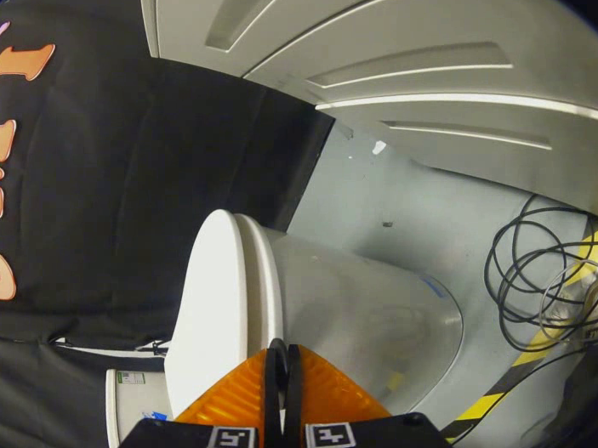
the surface at (92,148) to the surface at (96,87) straight line: 22.2cm
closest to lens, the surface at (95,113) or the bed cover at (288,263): No bed cover in this image
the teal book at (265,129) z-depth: Not in frame
